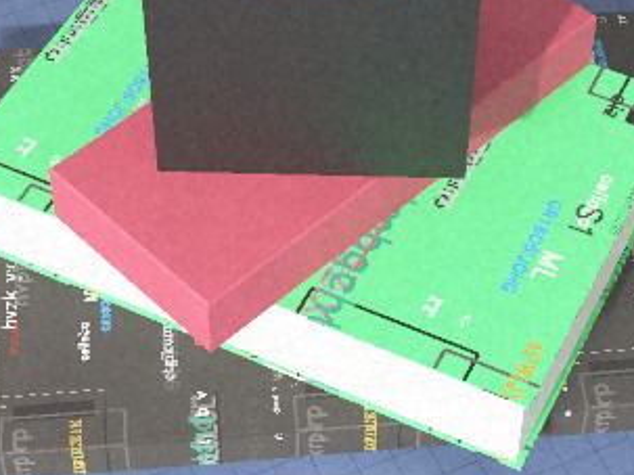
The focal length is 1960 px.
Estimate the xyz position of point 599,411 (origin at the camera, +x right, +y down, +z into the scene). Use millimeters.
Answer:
(84, 51, 583)

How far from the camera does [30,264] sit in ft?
2.01

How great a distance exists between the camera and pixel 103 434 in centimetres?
57.5

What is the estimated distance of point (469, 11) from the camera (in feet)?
1.68

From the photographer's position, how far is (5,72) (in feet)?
2.19

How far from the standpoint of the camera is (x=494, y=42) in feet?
1.97

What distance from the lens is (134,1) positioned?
643 millimetres

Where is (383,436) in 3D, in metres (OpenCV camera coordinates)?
(0.020, 0.059, 0.582)

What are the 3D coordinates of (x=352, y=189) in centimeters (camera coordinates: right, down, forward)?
(1.0, -1.4, 56.2)

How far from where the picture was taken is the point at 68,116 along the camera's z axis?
2.003ft

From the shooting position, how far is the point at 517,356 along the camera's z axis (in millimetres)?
553

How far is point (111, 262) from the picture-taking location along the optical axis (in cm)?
57.1
